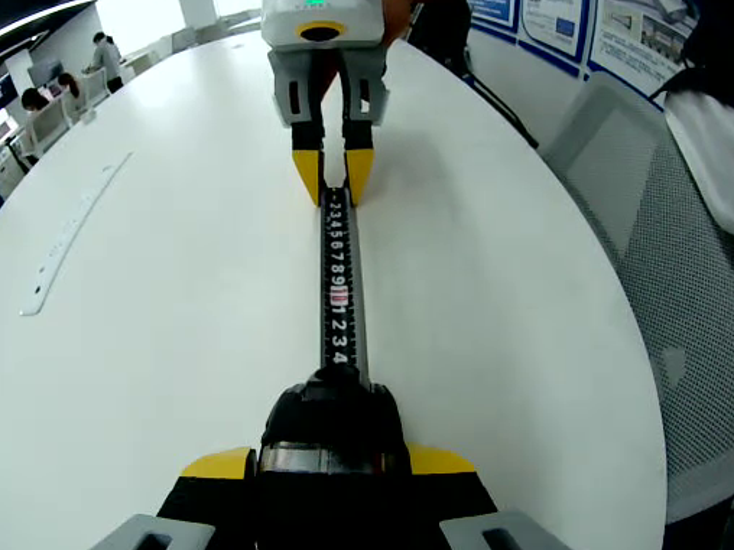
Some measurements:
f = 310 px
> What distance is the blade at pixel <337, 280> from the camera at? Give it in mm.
196 mm
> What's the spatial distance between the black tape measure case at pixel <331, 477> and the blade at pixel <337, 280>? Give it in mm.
135 mm
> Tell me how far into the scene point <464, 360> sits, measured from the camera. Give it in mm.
174 mm
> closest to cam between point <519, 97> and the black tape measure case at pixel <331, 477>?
the black tape measure case at pixel <331, 477>
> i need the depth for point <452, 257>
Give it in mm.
221 mm
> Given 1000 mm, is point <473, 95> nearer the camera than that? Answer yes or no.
yes
